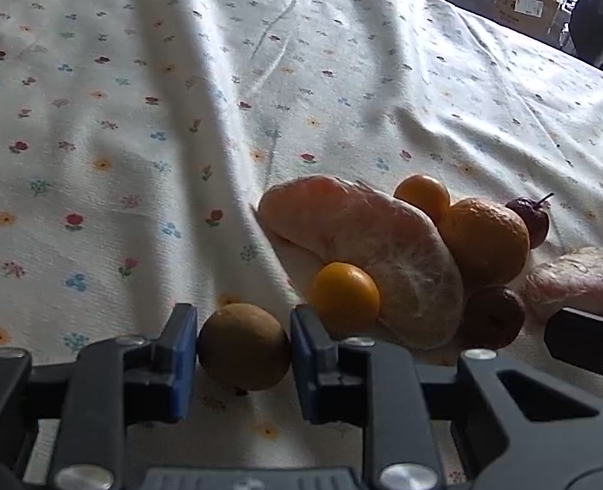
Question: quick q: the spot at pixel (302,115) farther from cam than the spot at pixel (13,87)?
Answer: yep

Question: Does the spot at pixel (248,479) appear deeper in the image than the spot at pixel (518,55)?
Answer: nope

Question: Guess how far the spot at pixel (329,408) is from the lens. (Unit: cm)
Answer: 10.5 cm

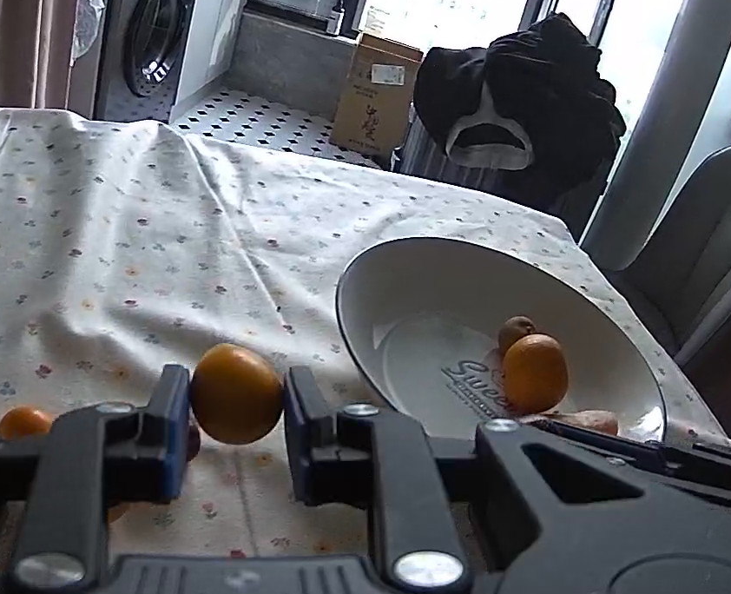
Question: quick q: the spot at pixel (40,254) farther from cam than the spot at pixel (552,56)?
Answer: nope

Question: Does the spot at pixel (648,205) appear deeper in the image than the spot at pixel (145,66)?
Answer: nope

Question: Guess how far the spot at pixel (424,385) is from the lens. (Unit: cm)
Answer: 34.9 cm

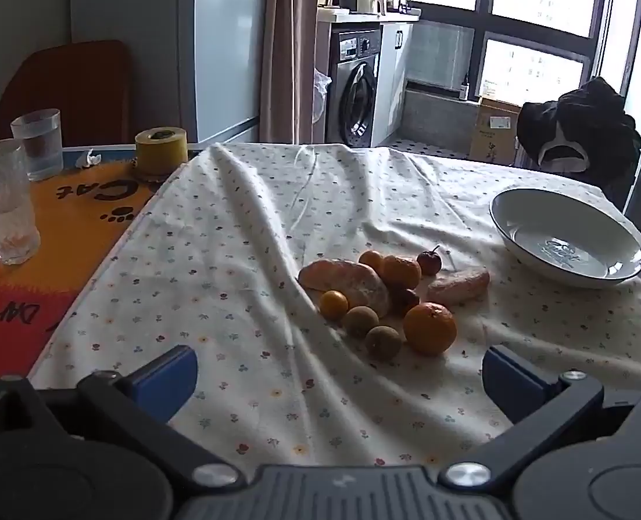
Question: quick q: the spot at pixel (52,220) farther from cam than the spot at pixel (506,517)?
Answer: yep

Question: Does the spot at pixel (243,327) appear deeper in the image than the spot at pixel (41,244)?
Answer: nope

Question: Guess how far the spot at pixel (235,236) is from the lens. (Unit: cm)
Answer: 46.1 cm

